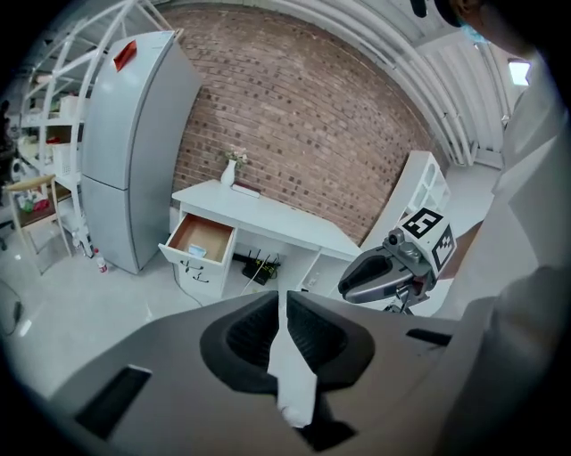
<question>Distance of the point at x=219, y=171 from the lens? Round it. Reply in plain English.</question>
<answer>The depth is 108 centimetres.</answer>
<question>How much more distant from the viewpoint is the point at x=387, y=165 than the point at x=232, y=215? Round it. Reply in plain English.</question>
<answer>Around 65 centimetres, I think.</answer>
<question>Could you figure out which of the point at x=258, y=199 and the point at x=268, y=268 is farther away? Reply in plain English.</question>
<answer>The point at x=268, y=268 is further.</answer>
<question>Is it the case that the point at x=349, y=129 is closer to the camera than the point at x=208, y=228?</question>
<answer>no</answer>
